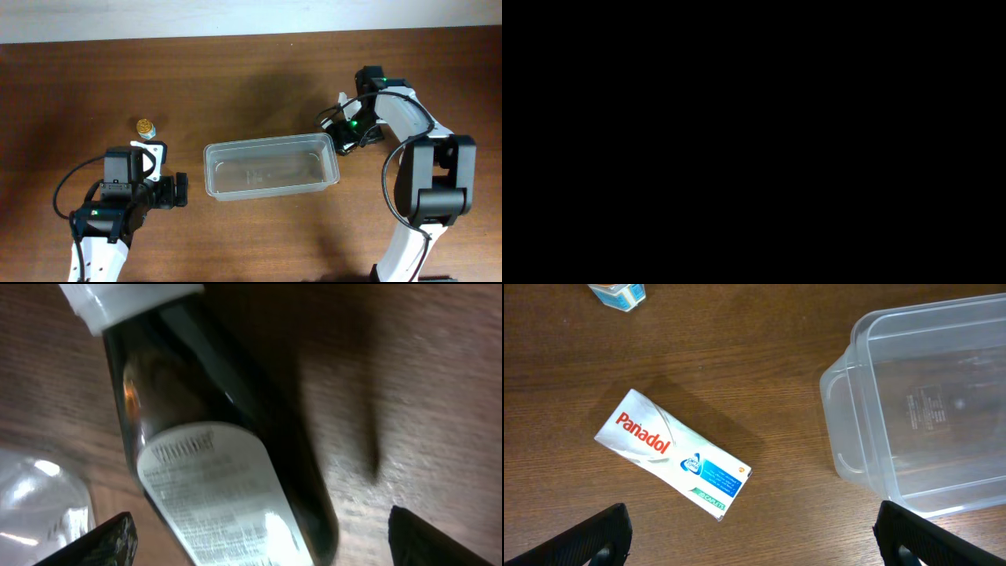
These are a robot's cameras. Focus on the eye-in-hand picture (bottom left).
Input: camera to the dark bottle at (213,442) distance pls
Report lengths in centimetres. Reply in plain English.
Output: Its depth is about 6.7 cm.
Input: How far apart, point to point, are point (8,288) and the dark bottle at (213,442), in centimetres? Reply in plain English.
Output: Looks like 8.6 cm.
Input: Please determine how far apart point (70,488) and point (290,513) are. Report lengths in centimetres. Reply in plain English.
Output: Around 10.3 cm.
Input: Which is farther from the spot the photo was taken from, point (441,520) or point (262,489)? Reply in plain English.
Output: The farther one is point (441,520).
